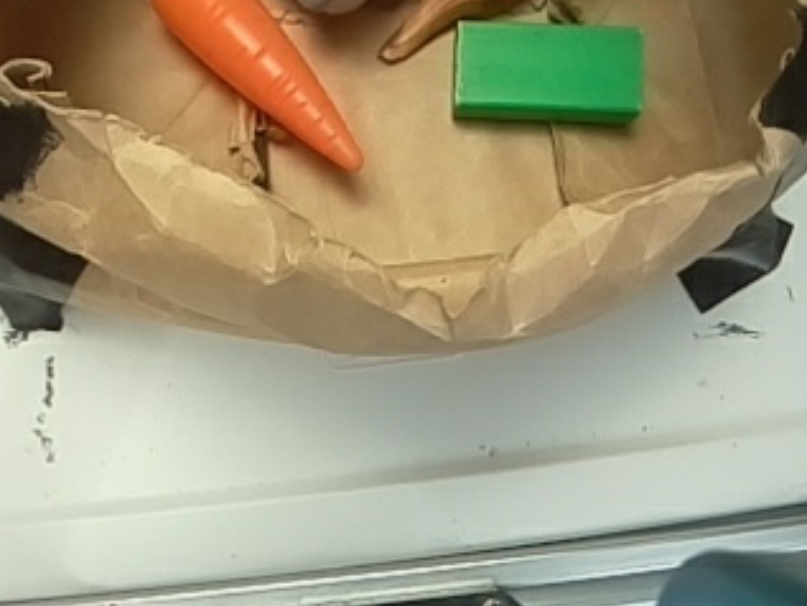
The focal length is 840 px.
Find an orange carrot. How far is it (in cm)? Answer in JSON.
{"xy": [207, 6], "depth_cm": 26.5}
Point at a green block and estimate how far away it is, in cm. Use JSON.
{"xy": [558, 75], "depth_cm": 27.0}
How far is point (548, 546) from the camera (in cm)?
27.4
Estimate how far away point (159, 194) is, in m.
0.175
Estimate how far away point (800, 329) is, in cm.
27.6
